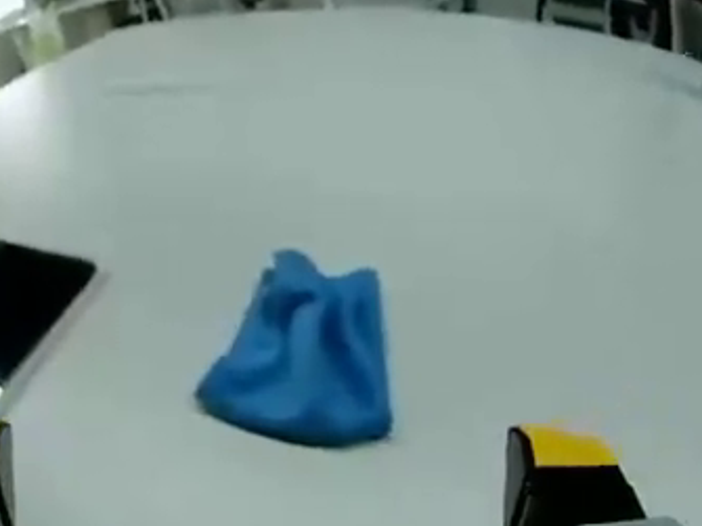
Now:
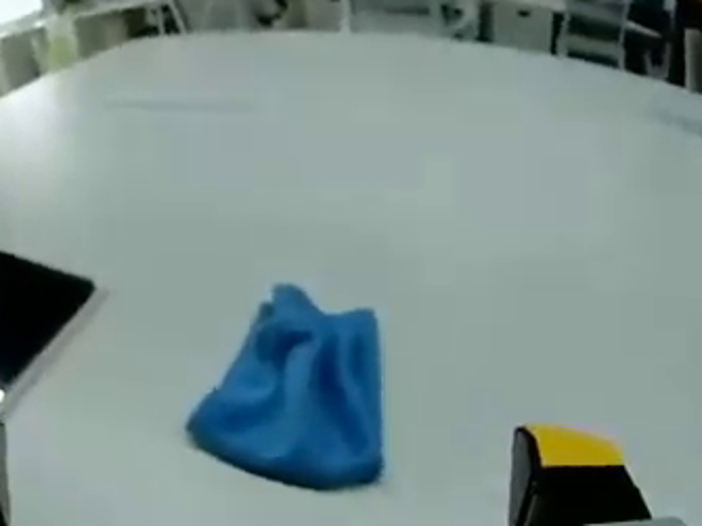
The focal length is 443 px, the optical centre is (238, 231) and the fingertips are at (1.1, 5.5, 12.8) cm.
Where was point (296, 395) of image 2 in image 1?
[303, 355]
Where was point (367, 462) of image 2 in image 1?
[377, 417]
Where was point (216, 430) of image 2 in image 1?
[225, 395]
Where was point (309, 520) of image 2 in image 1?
[317, 483]
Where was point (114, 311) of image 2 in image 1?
[116, 292]
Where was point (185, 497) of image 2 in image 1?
[196, 466]
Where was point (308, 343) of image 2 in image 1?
[312, 303]
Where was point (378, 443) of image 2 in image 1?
[386, 398]
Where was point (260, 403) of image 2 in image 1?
[267, 366]
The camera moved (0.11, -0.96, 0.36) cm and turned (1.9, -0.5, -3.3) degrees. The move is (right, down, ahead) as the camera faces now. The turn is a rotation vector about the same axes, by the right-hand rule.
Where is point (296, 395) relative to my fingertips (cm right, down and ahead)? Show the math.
In image 1: (303, 355)
Lens distortion: too large to triangulate
Estimated depth ≈ 20.6 cm
Right of the camera ≈ 2.9 cm
Down from the camera ≈ 8.1 cm
Offset = (right, down, depth) - fingertips = (2.9, 8.1, 20.6) - (1.1, 5.5, 12.8) = (1.8, 2.6, 7.8) cm
Between the fingers? no
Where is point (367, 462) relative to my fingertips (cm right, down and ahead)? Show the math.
In image 1: (377, 417)
Lens distortion: too large to triangulate
Estimated depth ≈ 17.4 cm
Right of the camera ≈ 5.8 cm
Down from the camera ≈ 10.4 cm
Offset = (right, down, depth) - fingertips = (5.8, 10.4, 17.4) - (1.1, 5.5, 12.8) = (4.7, 4.9, 4.6) cm
Between the fingers? no
